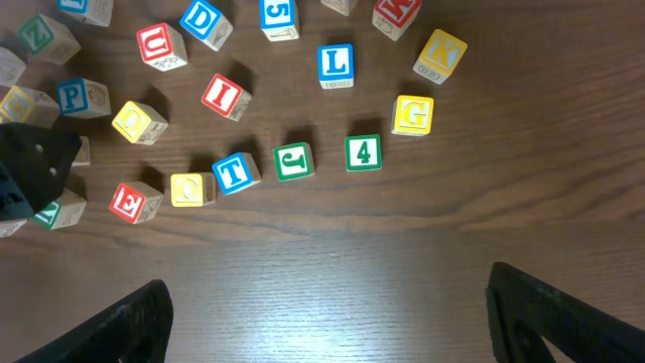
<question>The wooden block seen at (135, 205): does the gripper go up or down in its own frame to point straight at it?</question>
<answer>down</answer>
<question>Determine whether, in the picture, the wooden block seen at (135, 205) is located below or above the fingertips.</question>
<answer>above</answer>
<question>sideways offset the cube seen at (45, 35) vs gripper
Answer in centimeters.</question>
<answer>26.1 cm left</answer>
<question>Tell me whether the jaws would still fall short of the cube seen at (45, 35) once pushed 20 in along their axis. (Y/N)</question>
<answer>N</answer>
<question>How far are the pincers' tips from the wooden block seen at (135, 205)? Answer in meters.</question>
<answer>0.272 m</answer>
